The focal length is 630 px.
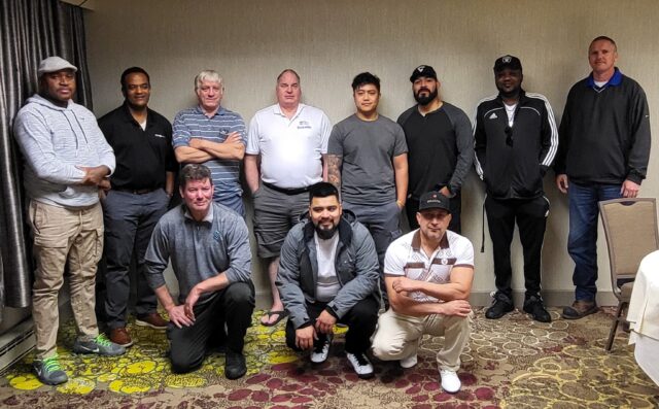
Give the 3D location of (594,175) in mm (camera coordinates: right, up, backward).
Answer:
(1640, 178, -3902)

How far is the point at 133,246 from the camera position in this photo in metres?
3.84

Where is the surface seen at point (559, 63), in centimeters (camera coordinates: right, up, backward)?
(154, 94, -422)

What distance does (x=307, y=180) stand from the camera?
3.97m

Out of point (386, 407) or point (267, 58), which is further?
point (267, 58)

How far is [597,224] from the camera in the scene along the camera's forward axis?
411 cm

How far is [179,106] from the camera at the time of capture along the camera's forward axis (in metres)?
4.32

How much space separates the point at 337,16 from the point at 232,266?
1.93 metres

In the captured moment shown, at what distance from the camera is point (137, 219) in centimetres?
379

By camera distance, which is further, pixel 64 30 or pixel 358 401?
pixel 64 30

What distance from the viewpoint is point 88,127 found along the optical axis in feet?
11.2

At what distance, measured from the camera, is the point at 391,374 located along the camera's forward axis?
3.26 metres

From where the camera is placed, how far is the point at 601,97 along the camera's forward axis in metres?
3.88

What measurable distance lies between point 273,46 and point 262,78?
228 mm

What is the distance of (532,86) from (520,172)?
0.73 metres

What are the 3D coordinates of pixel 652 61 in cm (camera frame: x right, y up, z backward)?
(213, 95, -417)

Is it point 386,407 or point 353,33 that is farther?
point 353,33

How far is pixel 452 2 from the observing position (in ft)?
13.8

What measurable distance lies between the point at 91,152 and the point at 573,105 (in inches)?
115

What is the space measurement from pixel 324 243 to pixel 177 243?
2.56 ft

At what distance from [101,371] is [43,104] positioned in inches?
56.0
